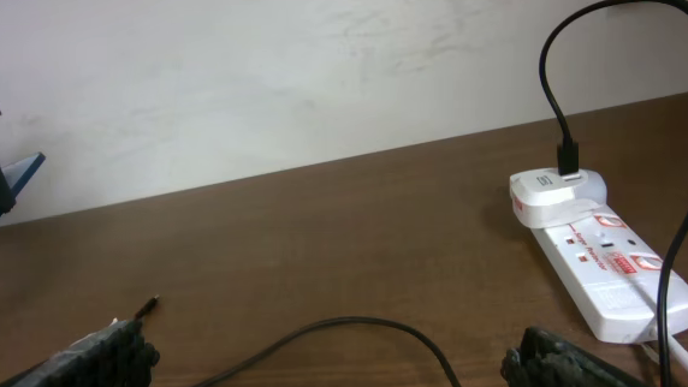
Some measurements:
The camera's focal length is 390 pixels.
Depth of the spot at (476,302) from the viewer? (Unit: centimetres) 31.7 cm
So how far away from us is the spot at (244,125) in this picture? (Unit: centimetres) 61.6 cm
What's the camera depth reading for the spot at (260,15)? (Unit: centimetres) 53.9 cm
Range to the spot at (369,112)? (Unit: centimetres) 59.8 cm
